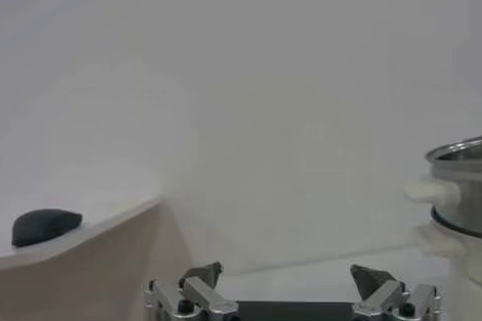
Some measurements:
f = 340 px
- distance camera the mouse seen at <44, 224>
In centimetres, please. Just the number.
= 46.9
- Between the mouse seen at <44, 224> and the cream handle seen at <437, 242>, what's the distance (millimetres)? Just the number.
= 516
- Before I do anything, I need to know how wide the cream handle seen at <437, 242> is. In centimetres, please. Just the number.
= 3.3
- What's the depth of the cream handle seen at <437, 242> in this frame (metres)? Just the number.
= 0.375
